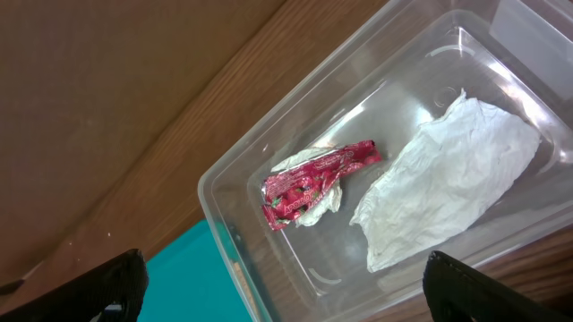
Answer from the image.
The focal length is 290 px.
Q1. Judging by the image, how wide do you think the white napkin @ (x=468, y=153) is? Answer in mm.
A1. 88 millimeters.

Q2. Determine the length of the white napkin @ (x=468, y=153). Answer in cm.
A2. 18.5 centimeters.

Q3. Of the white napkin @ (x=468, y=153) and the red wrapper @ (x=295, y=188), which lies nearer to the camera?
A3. The white napkin.

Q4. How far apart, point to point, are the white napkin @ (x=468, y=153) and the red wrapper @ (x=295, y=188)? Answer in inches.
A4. 6.6 inches.

